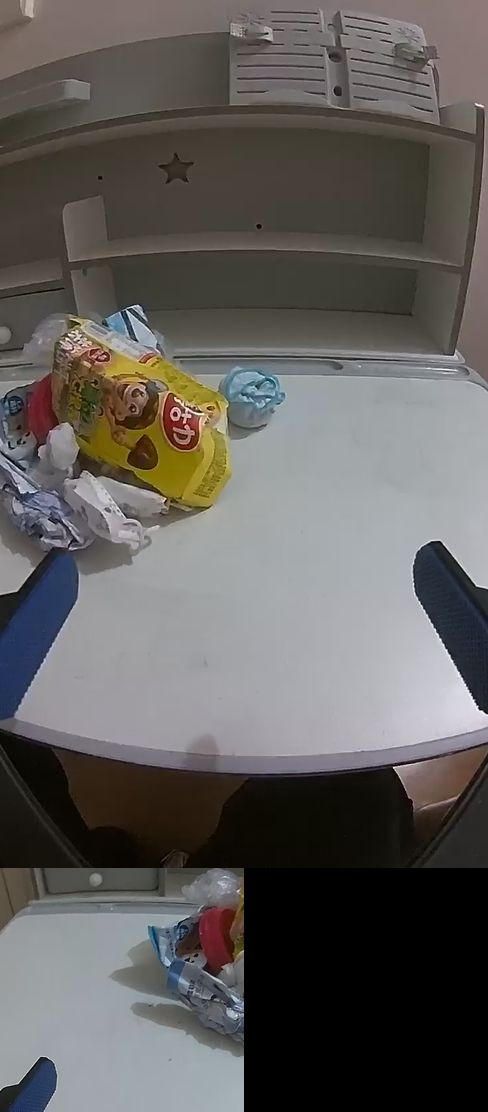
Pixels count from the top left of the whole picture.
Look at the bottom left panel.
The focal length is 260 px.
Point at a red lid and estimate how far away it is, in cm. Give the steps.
Position in the image: (215, 937)
Opposite edges: (198, 939), (231, 940)
Span in the image = √((231 − 198)² + (940 − 939)²) = 33 px
Physical span ≈ 3.5 cm
Distance from the camera = focal length × physical span ÷ span in the image = 260 × 3.5 ÷ 33 = 27.6 cm
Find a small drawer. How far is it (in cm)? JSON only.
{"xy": [101, 874], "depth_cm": 45.4}
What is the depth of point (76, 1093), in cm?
19.9
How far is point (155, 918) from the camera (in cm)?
40.7
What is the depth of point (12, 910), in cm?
68.9
